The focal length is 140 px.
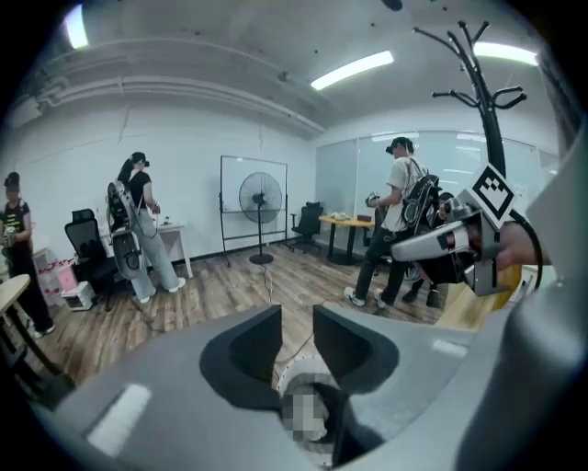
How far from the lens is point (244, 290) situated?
1465 mm

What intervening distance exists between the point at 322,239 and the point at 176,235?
2.943 m

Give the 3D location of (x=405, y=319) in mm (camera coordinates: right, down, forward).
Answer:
(1045, 789, 996)

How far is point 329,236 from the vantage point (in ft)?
10.335

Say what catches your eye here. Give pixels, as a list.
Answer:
- coat stand (479, 93)

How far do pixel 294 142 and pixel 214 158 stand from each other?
182.7 cm

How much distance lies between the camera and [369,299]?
4.390 ft

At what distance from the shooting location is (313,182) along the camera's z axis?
129.52 inches

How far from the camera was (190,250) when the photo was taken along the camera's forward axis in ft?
6.493

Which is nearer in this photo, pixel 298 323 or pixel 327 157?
pixel 298 323

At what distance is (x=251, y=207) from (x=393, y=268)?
198.3 cm

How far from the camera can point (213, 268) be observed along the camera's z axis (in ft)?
6.238

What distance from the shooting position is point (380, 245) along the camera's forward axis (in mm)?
1050

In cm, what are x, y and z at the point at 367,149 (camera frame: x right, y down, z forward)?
(133.2, -162.2, 214.5)

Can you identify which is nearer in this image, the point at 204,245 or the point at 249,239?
the point at 204,245

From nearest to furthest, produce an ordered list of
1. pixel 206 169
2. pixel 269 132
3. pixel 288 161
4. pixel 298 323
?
pixel 298 323 → pixel 206 169 → pixel 269 132 → pixel 288 161

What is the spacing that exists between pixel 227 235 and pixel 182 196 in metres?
0.992

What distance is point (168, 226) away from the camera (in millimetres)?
1283
